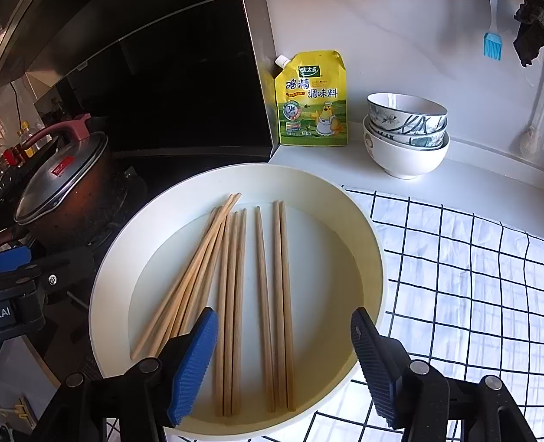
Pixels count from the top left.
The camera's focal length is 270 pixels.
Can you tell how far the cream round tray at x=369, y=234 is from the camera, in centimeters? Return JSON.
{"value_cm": 22.6}
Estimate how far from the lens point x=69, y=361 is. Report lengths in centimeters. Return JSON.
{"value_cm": 25.5}
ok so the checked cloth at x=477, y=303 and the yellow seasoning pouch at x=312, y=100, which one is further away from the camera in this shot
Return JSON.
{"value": "yellow seasoning pouch"}
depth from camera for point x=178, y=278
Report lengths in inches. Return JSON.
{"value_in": 11.4}
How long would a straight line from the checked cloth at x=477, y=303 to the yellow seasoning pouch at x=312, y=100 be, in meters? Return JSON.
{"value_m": 0.400}
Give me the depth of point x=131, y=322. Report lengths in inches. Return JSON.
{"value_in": 10.1}
